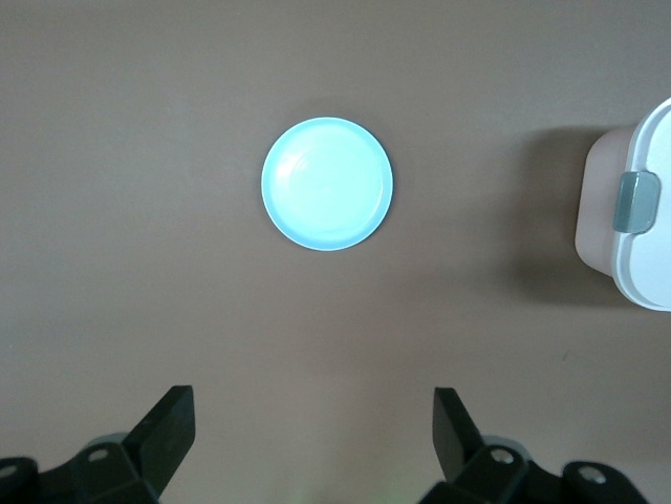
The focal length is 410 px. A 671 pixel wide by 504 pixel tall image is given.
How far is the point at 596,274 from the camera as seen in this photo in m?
0.601

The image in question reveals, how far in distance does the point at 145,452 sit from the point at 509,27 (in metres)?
0.632

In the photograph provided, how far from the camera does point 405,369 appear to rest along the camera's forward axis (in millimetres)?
637

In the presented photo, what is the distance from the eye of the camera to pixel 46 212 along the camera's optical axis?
0.610 m

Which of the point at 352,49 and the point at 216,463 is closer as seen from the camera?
the point at 352,49

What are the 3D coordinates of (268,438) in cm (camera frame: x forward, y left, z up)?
(66.6, 11.5, -29.9)

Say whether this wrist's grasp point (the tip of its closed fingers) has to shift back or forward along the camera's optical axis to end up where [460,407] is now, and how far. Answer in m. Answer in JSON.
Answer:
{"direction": "back", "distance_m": 0.031}

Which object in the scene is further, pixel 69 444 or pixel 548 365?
pixel 69 444

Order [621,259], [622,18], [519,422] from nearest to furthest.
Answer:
[621,259], [622,18], [519,422]

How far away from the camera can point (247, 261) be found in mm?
614

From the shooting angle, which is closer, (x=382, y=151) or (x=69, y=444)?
(x=382, y=151)

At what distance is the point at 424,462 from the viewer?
665 mm

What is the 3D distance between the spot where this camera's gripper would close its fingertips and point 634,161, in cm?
45.2

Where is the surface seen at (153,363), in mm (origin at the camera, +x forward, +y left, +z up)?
(649, 297, -172)

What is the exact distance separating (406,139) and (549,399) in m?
0.464

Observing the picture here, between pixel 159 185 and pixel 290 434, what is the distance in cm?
44.2

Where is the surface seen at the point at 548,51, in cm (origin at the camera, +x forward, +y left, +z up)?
(54.9, -28.6, 27.9)

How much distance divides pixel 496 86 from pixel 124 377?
2.355ft

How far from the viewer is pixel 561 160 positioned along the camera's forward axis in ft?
1.883

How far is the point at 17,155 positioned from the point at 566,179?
2.635 feet

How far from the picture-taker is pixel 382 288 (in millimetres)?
615

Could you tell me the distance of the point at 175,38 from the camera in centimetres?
56.1

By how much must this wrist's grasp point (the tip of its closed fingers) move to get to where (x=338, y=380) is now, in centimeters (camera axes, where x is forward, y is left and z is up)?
(48.0, -0.9, -13.4)

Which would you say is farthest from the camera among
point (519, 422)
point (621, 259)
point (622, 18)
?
point (519, 422)

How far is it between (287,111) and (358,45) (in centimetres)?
13.1

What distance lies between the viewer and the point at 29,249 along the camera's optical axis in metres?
0.621

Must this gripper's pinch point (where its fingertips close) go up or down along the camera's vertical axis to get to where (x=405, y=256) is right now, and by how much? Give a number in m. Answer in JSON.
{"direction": "up", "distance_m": 0.062}
